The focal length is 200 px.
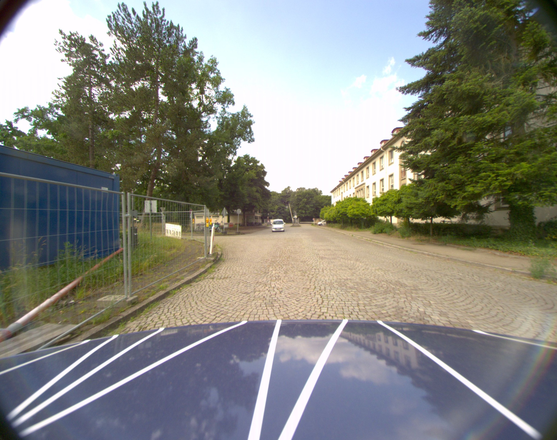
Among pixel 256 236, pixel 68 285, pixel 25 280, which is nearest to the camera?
pixel 25 280

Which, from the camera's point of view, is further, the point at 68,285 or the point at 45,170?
the point at 45,170

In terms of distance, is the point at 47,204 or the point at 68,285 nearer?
the point at 68,285

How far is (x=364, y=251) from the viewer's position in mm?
10737

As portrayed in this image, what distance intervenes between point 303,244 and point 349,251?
3706mm

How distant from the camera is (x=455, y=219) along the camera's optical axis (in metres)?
13.3

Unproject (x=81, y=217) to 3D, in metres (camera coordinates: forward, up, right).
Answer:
(5.62, 0.12, -5.69)

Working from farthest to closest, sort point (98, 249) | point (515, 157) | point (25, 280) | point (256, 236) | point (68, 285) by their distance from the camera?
1. point (256, 236)
2. point (515, 157)
3. point (98, 249)
4. point (68, 285)
5. point (25, 280)

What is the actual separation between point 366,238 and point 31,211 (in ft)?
63.3

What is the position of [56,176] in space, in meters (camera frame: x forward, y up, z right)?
(5.03, 1.19, -5.75)

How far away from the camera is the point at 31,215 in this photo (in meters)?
4.56

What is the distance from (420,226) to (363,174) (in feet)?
74.6

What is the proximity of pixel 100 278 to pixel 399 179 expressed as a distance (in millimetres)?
28657

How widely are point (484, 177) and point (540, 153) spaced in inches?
71.7

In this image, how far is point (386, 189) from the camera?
93.1 feet

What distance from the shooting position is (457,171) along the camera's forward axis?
26.5ft

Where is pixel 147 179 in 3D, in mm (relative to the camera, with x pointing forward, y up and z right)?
(26591, 5801, -18024)

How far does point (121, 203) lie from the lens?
3334mm

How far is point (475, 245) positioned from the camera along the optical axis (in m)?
9.28

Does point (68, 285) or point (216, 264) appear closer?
point (68, 285)

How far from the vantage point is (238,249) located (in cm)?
1102

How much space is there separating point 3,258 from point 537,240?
20.5 metres

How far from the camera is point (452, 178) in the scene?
8.44m
